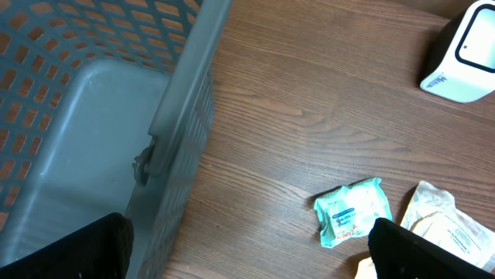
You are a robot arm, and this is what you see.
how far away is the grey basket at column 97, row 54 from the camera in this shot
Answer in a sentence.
The grey basket at column 97, row 54 is at a depth of 0.384 meters.

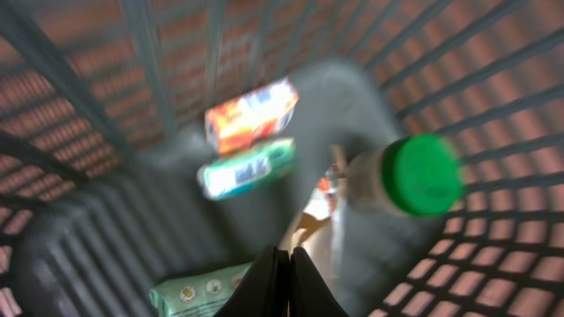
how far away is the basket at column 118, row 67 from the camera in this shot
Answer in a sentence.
The basket at column 118, row 67 is at a depth of 0.128 meters.

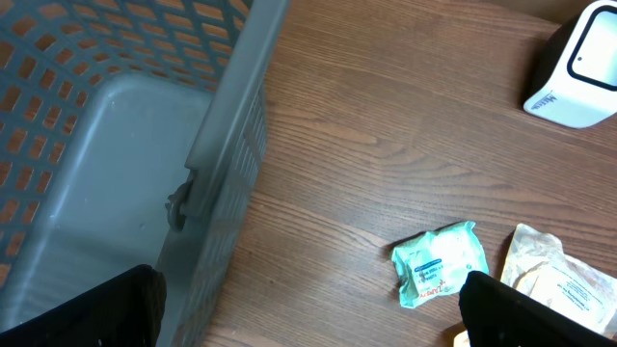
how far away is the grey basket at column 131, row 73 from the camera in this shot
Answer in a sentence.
The grey basket at column 131, row 73 is at a depth of 0.397 meters.

